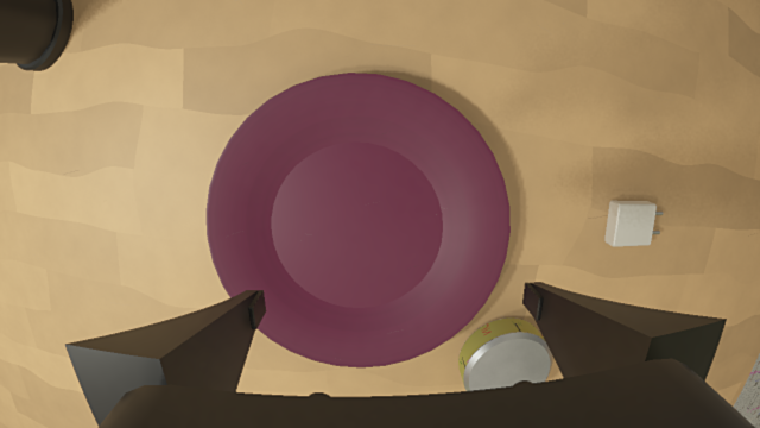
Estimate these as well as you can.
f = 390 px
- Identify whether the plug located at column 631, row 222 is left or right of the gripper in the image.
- Right
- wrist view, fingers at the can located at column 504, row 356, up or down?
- Down
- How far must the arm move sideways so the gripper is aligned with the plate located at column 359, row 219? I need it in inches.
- Left by 0.7 in
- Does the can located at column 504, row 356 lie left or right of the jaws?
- Right
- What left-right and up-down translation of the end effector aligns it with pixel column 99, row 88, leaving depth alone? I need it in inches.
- Left by 10.4 in, up by 4.3 in
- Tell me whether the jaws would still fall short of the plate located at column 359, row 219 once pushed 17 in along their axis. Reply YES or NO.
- NO
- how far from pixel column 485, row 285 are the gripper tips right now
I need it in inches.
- 7.8 in
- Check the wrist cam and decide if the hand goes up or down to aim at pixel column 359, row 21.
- Up
